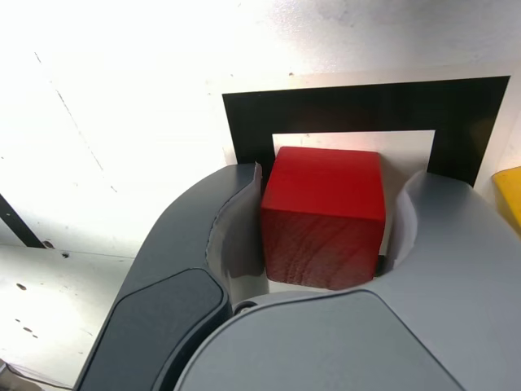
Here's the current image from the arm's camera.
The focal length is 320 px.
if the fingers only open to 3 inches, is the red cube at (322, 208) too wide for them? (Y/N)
N
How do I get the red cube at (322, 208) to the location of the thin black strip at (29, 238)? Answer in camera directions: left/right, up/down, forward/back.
7.5 inches left, 1.1 inches down, 5.2 inches forward
